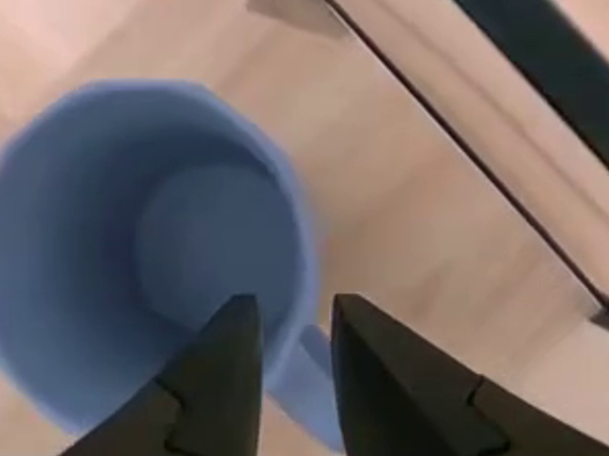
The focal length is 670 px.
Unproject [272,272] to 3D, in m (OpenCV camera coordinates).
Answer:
(-0.012, 0.016, 0.242)

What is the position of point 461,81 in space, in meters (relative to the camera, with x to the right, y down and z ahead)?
(0.066, -0.062, 0.286)

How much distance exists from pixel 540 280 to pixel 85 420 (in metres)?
0.159

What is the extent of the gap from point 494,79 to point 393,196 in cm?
8.1

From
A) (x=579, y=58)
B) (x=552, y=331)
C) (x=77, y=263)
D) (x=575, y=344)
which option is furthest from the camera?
(x=575, y=344)

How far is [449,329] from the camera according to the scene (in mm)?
243

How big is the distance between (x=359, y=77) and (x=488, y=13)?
5.48 inches

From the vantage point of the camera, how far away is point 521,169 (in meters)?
0.284

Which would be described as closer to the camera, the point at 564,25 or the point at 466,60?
the point at 564,25

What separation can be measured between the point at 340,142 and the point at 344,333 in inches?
6.19

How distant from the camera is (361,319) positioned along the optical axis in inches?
3.80

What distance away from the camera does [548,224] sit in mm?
283

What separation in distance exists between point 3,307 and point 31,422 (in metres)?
0.116

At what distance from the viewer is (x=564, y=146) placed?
0.926 feet

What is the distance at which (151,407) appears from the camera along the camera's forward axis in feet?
0.220

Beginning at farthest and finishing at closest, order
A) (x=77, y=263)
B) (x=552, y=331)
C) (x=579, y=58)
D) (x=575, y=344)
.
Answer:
1. (x=575, y=344)
2. (x=552, y=331)
3. (x=77, y=263)
4. (x=579, y=58)

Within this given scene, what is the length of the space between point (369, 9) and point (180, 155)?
118mm

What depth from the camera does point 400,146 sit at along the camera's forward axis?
0.800 ft

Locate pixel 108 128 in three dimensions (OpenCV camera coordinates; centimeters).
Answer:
(-5.4, -2.7, 17.9)

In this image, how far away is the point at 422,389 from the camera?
75mm

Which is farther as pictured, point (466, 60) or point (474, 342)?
point (466, 60)

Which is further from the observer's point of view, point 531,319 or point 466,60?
point 466,60

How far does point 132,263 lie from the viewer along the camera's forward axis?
24.4 cm
